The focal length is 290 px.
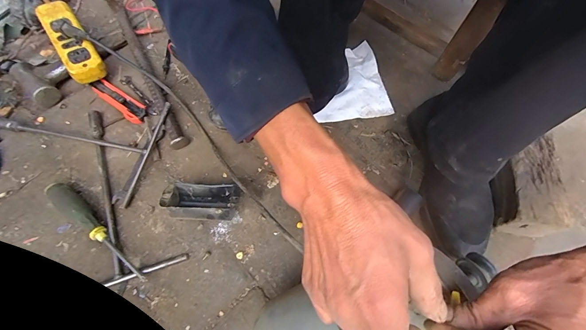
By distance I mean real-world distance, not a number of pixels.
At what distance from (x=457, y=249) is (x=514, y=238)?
126mm

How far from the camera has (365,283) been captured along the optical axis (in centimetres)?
17.3

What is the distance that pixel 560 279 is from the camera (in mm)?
185

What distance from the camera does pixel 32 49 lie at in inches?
23.11

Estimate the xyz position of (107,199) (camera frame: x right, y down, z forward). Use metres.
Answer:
(-0.284, 0.053, 0.438)

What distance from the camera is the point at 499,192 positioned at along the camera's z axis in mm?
431

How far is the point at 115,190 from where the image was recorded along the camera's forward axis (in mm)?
455

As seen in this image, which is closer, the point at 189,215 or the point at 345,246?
the point at 345,246

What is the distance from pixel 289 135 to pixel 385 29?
0.542 m

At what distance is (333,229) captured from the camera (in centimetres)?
19.0

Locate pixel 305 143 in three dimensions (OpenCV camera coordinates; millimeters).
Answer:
(8, -15, 195)

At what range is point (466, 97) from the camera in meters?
0.319

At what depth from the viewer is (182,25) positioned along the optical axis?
0.642 ft

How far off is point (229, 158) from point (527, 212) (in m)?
0.440

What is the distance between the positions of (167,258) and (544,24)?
0.489m

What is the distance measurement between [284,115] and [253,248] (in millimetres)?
273

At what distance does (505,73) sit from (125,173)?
1.720 feet

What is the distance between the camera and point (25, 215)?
17.37 inches

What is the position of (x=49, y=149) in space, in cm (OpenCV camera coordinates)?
(-42.2, -2.7, 49.5)

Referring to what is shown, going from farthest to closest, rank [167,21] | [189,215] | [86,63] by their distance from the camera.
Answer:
1. [86,63]
2. [189,215]
3. [167,21]

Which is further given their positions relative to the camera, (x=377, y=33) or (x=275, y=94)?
(x=377, y=33)

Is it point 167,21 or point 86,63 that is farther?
point 86,63

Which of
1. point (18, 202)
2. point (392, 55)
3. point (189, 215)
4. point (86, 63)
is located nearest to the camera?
point (189, 215)
